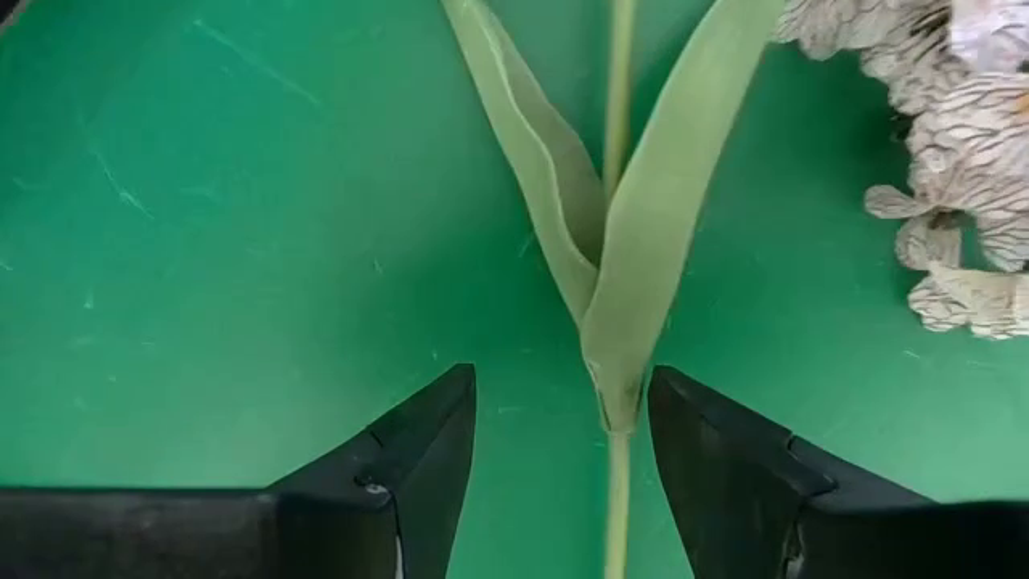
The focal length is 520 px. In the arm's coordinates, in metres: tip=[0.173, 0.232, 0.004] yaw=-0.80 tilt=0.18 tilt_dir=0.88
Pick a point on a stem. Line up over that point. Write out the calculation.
Stem: pixel (619, 472)
Where the gripper would land: (561, 354)
Gap right in the picture ≈ 0.016 m
Gap up in the picture ≈ -0.032 m
Picture right, in the arm's axes = (cos(yaw), sin(yaw)) = (cos(-0.80), sin(-0.80)) = (0.697, -0.717)
Picture up, in the arm's axes = (-sin(yaw), cos(yaw)) = (0.717, 0.697)
Move = gap right × picture right + gap up × picture up = 0.016 × (0.697, -0.717) + (-0.032) × (0.717, 0.697) = (-0.012, -0.034) m
Target = tip + move = (0.173, 0.232) + (-0.012, -0.034) = (0.161, 0.198) m
Distance to move = √((-0.012)² + (-0.034)²) = 0.036 m
Lined up before the move (within 0.02 m)? 0.036 ≥ 0.02, so no
